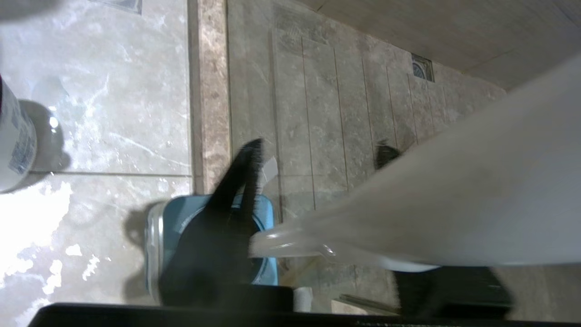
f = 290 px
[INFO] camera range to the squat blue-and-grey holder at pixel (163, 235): 24.2 centimetres
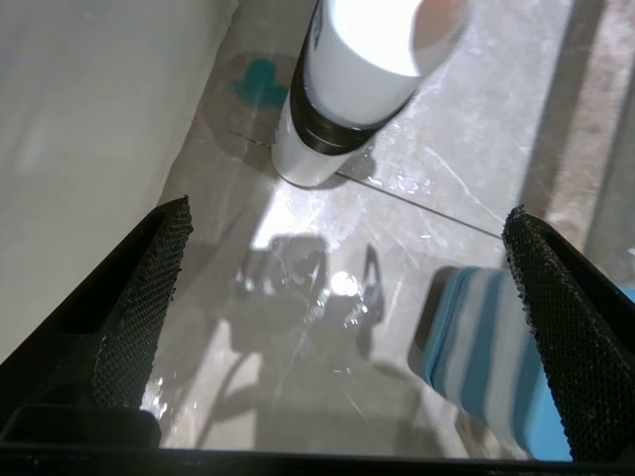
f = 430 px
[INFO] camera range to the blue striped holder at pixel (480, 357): 27.5 centimetres
